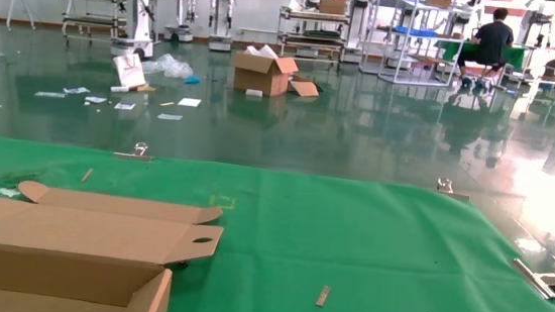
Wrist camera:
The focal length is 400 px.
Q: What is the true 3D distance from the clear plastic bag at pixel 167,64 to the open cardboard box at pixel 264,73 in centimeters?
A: About 128.6 centimetres.
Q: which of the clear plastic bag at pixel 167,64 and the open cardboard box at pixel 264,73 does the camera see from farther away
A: The clear plastic bag.
